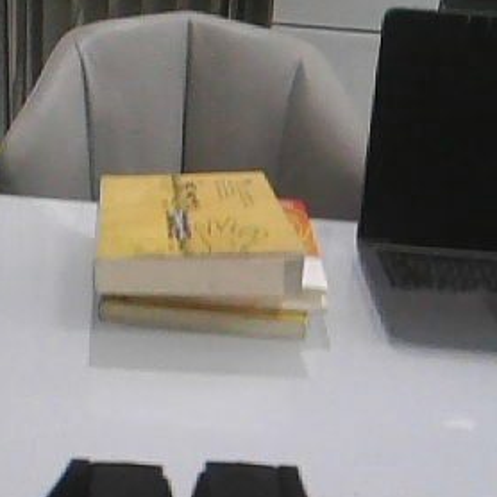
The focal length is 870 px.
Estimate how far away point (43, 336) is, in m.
0.616
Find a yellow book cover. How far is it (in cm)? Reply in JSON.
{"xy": [192, 233], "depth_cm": 64.5}
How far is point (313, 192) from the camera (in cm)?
110.8
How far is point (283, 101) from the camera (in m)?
1.134
